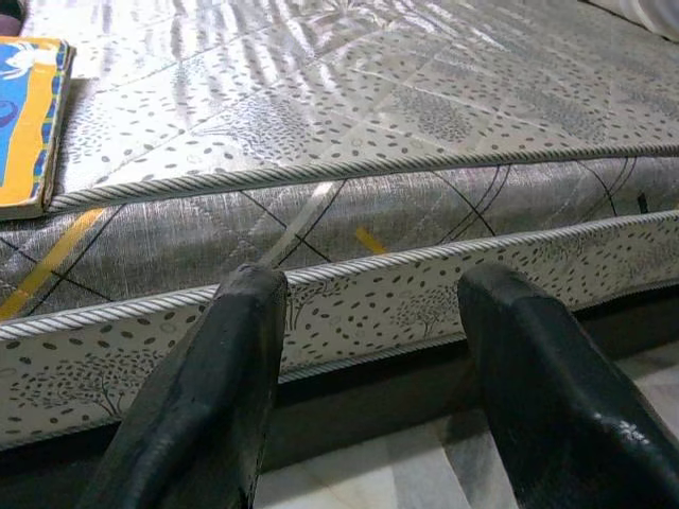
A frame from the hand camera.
1. please estimate depth for pixel <438, 418>
Answer in millimeters.
It's 623 millimetres away.
2. Pixel <463, 162> further away than pixel <607, 47>?
No
3. distance from camera to pixel <492, 119> (millimeters)?
That's 409 millimetres.
4. Range to pixel <216, 243> (millimeters)?
281 millimetres or so.
5. Identify the one closer to the camera: pixel <404, 268> or pixel <93, 179>.
Pixel <93, 179> is closer to the camera.
